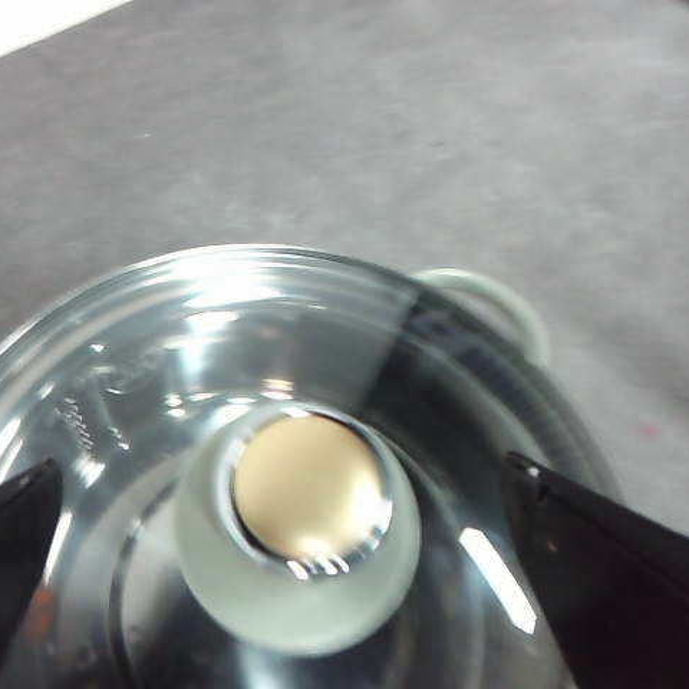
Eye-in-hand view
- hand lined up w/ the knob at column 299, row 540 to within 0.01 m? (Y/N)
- N
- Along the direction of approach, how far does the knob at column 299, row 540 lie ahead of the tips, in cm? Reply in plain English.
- Moving straight along its axis, the tool tip reaches the level of the knob at column 299, row 540 after 2.2 cm.
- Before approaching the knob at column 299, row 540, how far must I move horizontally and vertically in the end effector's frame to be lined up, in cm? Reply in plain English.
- To center the knob at column 299, row 540 on the tool axis, the gripper moves 0.4 cm right and 3.2 cm down.
